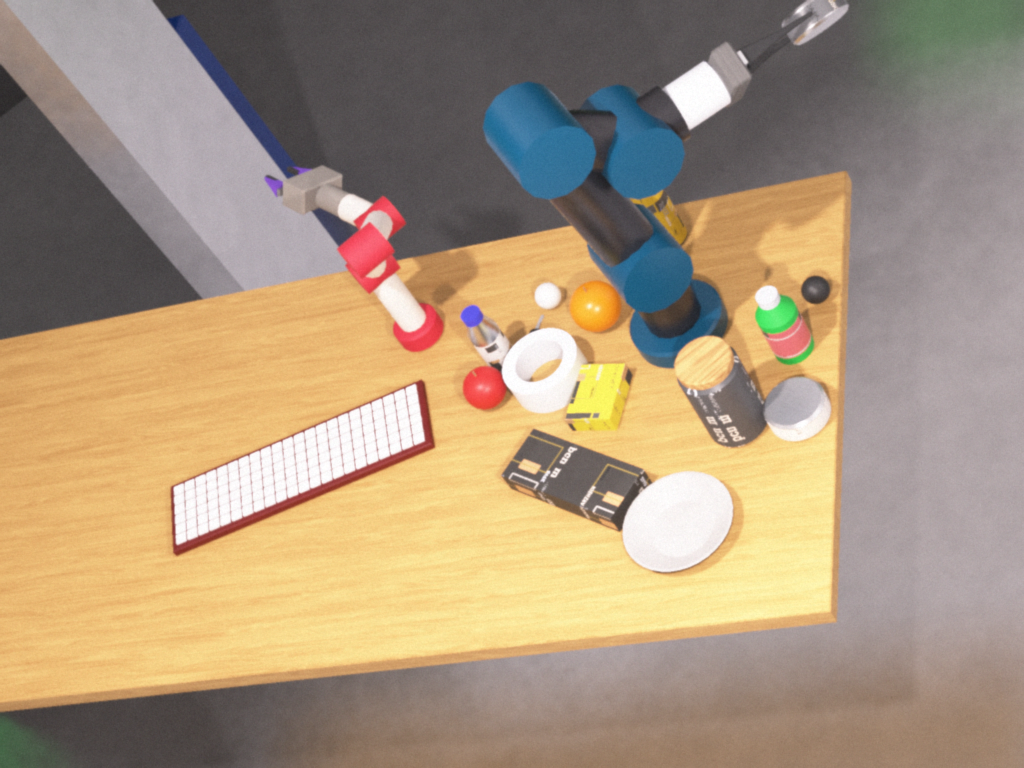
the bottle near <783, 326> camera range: 8.7 ft
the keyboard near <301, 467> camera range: 9.8 ft
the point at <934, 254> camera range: 12.1 ft
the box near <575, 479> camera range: 8.9 ft
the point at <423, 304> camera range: 10.0 ft
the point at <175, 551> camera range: 9.8 ft
